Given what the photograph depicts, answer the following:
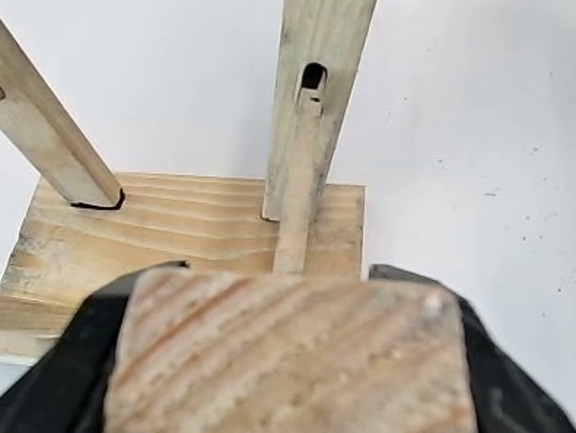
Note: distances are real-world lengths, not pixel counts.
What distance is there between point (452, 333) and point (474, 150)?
0.987 feet

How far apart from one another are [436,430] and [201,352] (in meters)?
0.032

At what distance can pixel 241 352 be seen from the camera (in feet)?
0.198

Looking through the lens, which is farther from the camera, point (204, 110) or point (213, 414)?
point (204, 110)

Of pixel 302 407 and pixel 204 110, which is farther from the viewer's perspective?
pixel 204 110

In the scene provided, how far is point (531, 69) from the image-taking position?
1.215 feet

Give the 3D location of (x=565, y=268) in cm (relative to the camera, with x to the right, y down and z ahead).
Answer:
(17.9, 3.4, 29.4)

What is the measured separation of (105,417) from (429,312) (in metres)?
0.047

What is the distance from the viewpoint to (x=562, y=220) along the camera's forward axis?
30.9cm

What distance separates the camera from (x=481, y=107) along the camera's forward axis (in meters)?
0.353

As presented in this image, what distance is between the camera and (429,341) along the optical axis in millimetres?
62

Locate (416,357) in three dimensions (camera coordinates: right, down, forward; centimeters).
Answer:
(1.7, 1.9, 6.1)

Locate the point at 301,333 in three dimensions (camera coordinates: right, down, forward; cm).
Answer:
(0.2, 1.7, 6.2)

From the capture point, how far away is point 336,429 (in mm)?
56

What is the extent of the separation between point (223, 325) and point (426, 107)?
0.330 m

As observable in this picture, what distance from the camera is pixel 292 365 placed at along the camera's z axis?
0.196 feet

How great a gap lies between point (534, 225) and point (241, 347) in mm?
300

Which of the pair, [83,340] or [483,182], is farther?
[483,182]

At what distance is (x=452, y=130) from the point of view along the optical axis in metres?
0.343

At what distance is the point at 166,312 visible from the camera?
64mm

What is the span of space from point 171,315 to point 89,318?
0.048 feet
